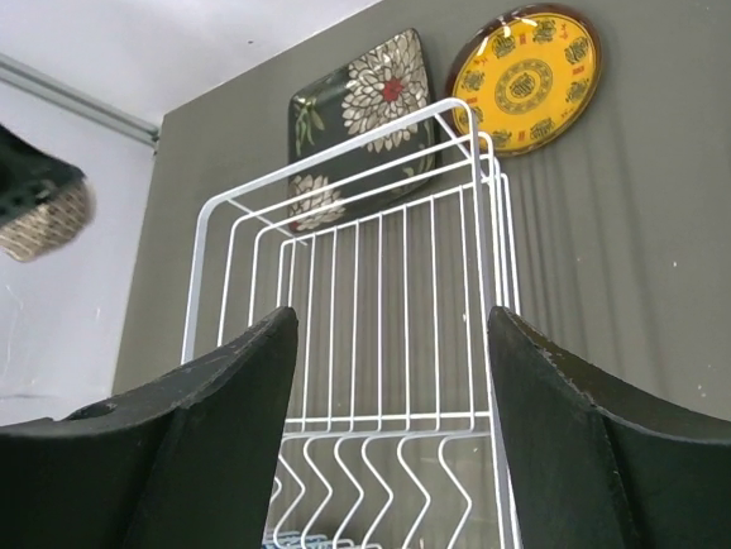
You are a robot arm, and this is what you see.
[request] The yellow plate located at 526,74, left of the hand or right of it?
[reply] That's right.
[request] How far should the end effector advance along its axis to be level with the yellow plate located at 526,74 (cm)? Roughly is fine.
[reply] About 34 cm along the axis.
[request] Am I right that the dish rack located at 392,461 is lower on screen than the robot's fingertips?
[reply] Yes.
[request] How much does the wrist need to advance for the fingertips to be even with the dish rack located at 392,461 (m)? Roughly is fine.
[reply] About 0.06 m.
